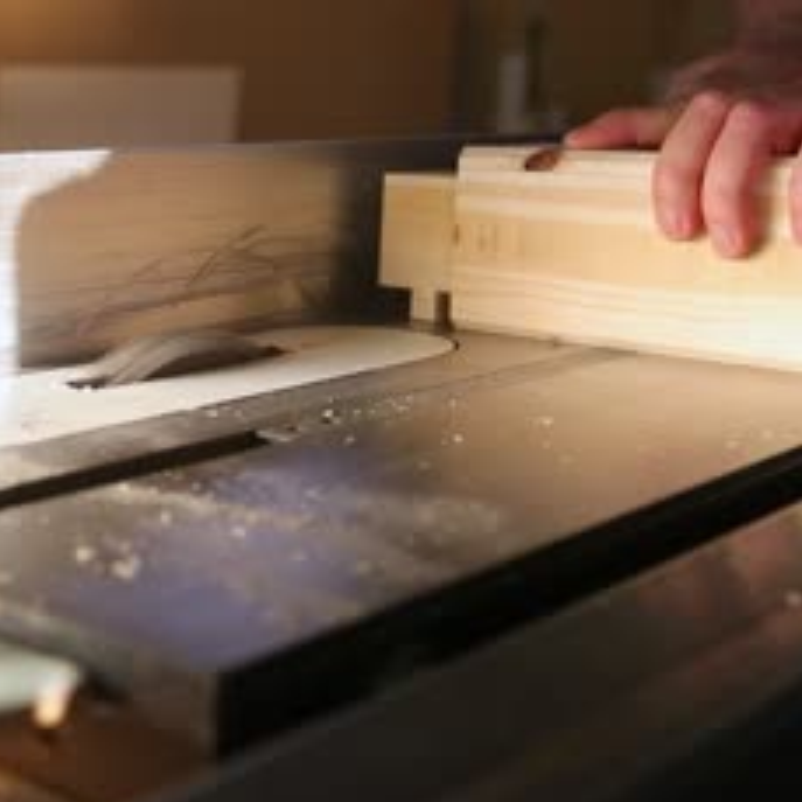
Of the pair the point at <250, 793> and the point at <681, 225>, the one farther out is the point at <681, 225>.
The wood block at <418, 239> lies at roughly 95 cm from the camera.
The camera sees the point at <390, 726> at a depth of 57 cm.
The depth of the point at <737, 348> is 86 cm.
Measured point to point, the wood block at <418, 239> and the point at <681, 225> are 12 cm apart.
Measured in 3D, the distance from the point at <250, 793> to the point at <390, 726> is 4 cm.
